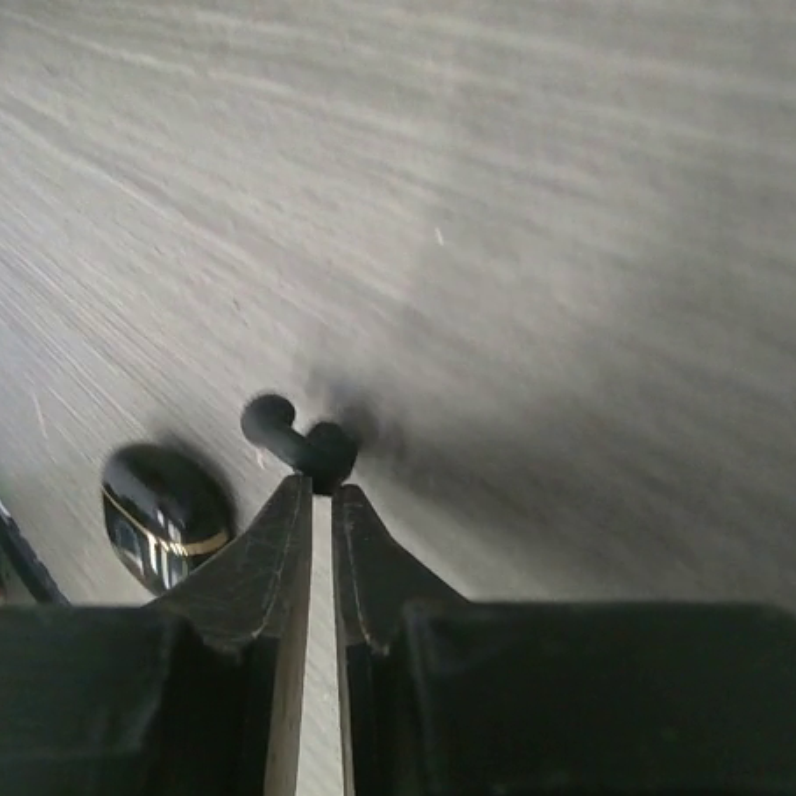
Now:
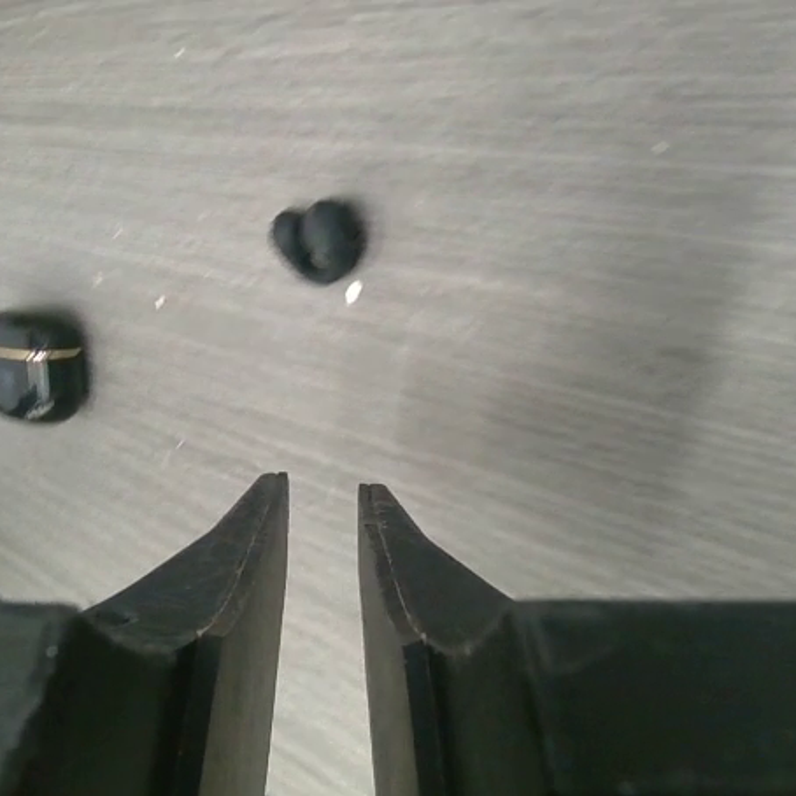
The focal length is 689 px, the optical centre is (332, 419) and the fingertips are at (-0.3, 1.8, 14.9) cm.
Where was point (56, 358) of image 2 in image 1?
[192, 554]
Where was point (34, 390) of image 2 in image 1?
[162, 579]
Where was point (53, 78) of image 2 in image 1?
[224, 173]
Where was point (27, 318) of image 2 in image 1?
[162, 475]
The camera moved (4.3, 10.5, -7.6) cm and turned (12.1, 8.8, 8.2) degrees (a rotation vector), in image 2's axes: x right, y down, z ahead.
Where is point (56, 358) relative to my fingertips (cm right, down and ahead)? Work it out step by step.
In image 1: (192, 554)
Lens distortion: small
Without the rotation = (192, 554) rotated by (-12.1, -8.8, -8.2) degrees = (97, 754)
Parallax in y = 754 - 358 = 396 px
Pixels from centre = 754 - 419 = 335 px
Depth = (focal length * move down - pixels from centre * move ahead) / parallax = (689 * 10.5 - 335 * (-7.6)) / 396 = (7234.5 - (-2546)) / 396 = 9780.5 / 396 = 24.7 cm
Right of the camera = (x - centre x) * depth / focal length = (56 - 332) * 24.7 / 689 = -9.9 cm
Down from the camera = (y - centre y) * depth / focal length = (358 - 419) * 24.7 / 689 = -2.2 cm
From the fingertips = (right, down, depth) - fingertips = (-9.9, -2.2, 24.7) - (-0.3, 1.8, 14.9) = (-9.6, -4.0, 9.8) cm
Is that point where the fingertips would close? no
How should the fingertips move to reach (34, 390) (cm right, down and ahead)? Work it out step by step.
In image 1: (162, 579)
Lens distortion: small
Without the rotation = (162, 579) rotated by (-12.1, -8.8, -8.2) degrees = (65, 791)
Parallax in y = 791 - 390 = 401 px
Pixels from centre = 791 - 419 = 372 px
Depth = (focal length * move down - pixels from centre * move ahead) / parallax = (689 * 10.5 - 372 * (-7.6)) / 401 = (7234.5 - (-2827.2)) / 401 = 10061.7 / 401 = 25.1 cm
Right of the camera = (x - centre x) * depth / focal length = (34 - 332) * 25.1 / 689 = -10.9 cm
Down from the camera = (y - centre y) * depth / focal length = (390 - 419) * 25.1 / 689 = -1.1 cm
From the fingertips = (right, down, depth) - fingertips = (-10.9, -1.1, 25.1) - (-0.3, 1.8, 14.9) = (-10.6, -2.9, 10.2) cm
Is that point where the fingertips would close? no
